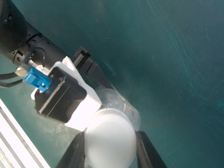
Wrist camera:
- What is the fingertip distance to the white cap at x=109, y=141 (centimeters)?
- Approximately 0.8 centimeters.
